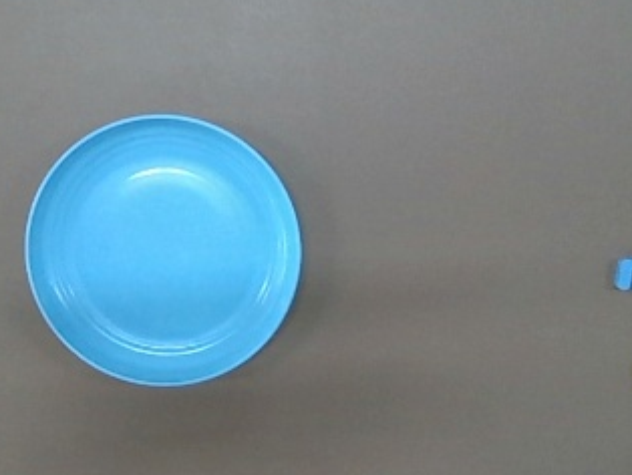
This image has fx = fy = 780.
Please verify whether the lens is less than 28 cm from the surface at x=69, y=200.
No.
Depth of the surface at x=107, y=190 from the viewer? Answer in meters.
0.560
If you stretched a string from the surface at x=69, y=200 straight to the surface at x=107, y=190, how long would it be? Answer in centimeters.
2.9
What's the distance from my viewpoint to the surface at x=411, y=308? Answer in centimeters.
59.9
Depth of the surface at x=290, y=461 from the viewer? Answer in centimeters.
60.8
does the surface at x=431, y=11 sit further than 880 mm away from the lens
No.
